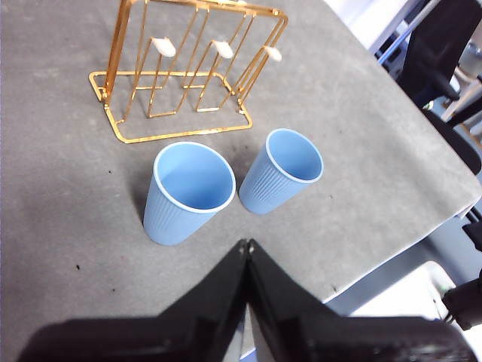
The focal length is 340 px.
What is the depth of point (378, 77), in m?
0.94
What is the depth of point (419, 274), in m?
0.56
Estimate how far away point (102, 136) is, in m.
0.44
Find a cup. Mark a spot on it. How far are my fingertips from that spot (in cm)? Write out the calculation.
Where the fingertips would meet: at (246, 250), depth ≈ 13.3 cm
Cup: at (193, 184), depth ≈ 39.7 cm
Ahead = object depth - fingertip depth = 39.7 - 13.3 = 26.4 cm
Right of the fingertips ≈ -6.2 cm
Down from the fingertips ≈ -2.4 cm
Total distance = √(ahead² + right² + down²) = √(26.4² + (-6.2)² + (-2.4)²) = 27.2 cm
